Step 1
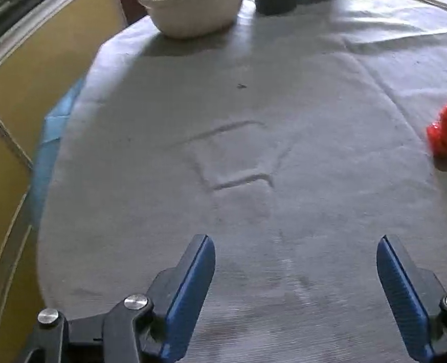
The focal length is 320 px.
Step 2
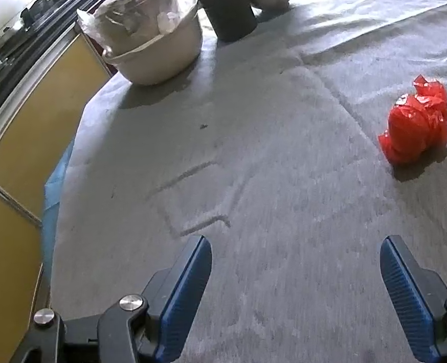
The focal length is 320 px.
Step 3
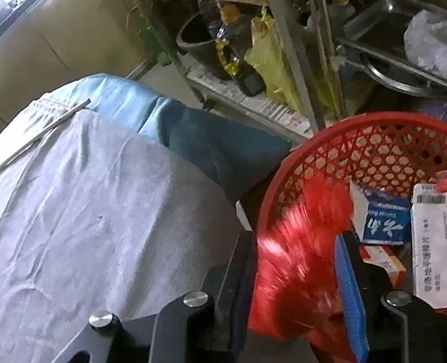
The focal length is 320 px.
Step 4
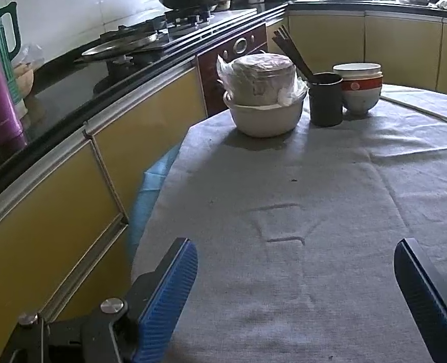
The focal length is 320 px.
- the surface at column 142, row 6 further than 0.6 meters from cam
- yes
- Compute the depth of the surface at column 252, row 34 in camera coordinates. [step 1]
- about 0.425 meters
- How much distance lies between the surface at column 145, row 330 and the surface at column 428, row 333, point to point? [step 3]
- about 0.072 meters
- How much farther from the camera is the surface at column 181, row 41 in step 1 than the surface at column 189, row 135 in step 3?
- 0.122 meters
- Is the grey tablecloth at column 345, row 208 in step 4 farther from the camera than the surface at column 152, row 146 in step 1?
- yes
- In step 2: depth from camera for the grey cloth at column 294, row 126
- about 0.315 meters
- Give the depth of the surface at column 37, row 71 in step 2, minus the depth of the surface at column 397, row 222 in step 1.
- 0.320 meters
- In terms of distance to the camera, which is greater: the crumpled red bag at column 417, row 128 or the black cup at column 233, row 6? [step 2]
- the black cup
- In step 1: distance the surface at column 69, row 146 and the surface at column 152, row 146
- about 0.122 meters
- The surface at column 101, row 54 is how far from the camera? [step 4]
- about 0.686 meters
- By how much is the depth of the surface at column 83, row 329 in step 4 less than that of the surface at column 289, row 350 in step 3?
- 0.172 meters
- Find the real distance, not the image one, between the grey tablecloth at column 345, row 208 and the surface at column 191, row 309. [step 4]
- about 0.266 meters
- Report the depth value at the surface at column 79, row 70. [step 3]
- about 1.403 meters
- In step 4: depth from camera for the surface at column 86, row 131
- about 0.577 meters
